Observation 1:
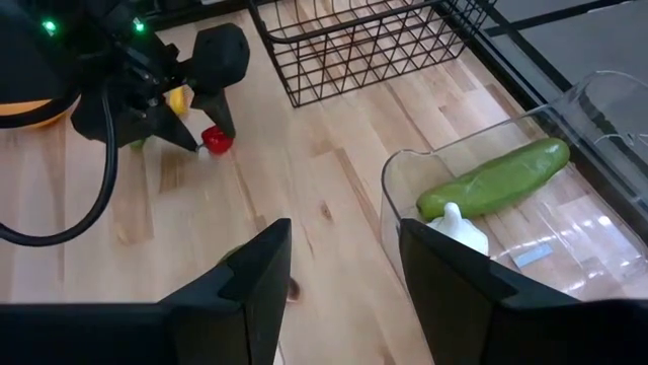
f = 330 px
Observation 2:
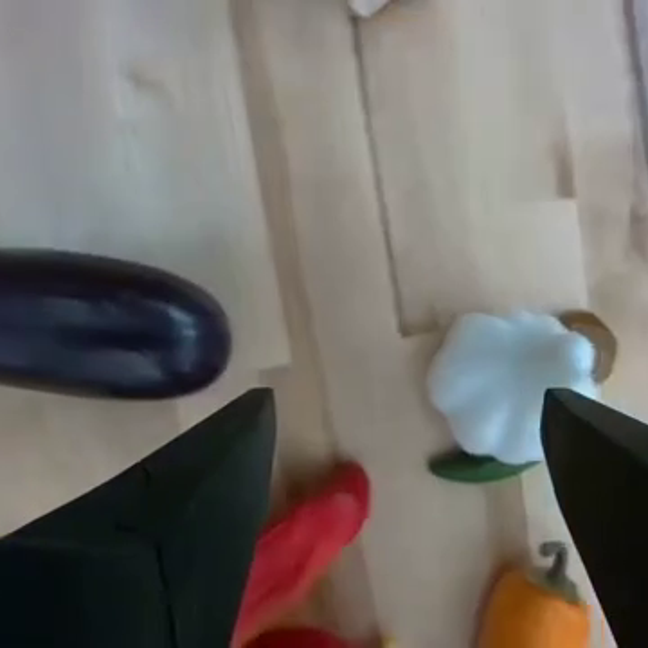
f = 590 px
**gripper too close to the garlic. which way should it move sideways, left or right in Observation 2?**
Left

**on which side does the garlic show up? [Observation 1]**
Right

